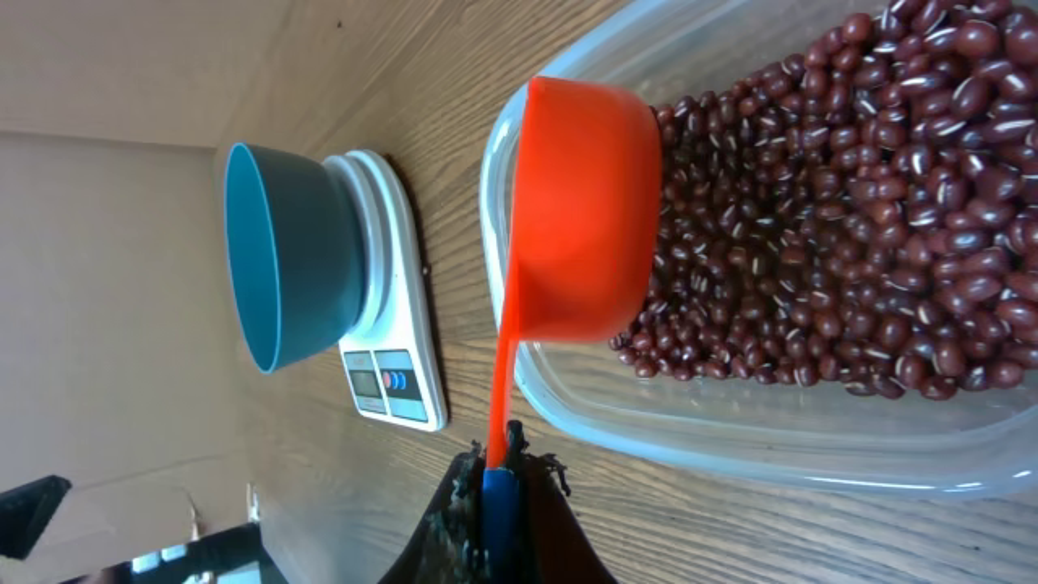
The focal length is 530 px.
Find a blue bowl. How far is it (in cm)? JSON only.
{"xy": [289, 213], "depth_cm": 32.4}
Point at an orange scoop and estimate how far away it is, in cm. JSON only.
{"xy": [589, 161], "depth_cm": 10.6}
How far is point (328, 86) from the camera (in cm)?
50.7
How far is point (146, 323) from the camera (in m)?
0.950
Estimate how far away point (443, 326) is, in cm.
37.3
